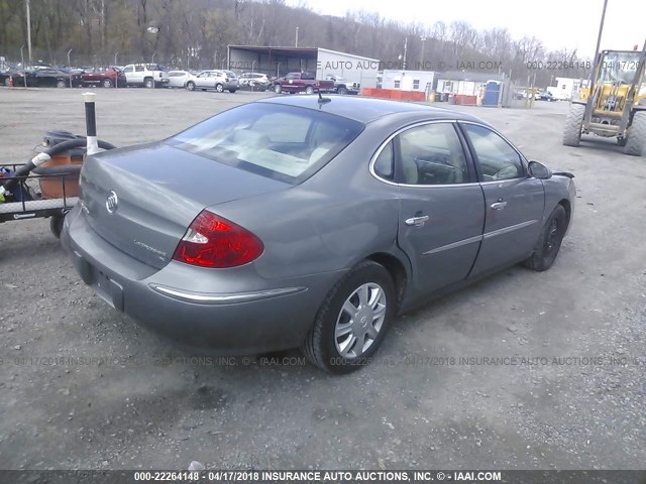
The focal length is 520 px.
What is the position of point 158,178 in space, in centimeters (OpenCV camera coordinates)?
(-89, -34, 285)

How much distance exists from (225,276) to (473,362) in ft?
6.18

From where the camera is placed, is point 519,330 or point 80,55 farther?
point 80,55

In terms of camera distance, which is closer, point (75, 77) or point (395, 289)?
point (395, 289)

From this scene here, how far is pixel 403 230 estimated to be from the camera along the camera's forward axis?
323 centimetres

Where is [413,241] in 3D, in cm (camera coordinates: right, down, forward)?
(57, 0, 332)

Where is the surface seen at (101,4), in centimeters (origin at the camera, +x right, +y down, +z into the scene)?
(-3180, -3412, 7525)

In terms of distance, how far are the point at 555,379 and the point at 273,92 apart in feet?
147

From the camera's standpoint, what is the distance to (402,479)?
2467 mm

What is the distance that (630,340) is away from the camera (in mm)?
3984

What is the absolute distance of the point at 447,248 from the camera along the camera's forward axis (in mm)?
3619

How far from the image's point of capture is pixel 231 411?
2.82 meters

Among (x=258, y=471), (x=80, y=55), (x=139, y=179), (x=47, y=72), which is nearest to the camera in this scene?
(x=258, y=471)

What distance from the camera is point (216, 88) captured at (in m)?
40.9

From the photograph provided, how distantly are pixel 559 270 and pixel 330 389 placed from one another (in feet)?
10.9

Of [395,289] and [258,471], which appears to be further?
[395,289]

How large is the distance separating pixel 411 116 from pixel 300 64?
209ft

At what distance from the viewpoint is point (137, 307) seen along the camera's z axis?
8.69ft

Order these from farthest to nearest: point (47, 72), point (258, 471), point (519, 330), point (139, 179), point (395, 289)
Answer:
point (47, 72)
point (519, 330)
point (395, 289)
point (139, 179)
point (258, 471)

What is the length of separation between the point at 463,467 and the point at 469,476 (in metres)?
0.06

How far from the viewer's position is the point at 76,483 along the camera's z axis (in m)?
2.28

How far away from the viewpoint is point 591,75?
15.6 metres

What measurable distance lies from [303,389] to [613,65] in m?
16.6
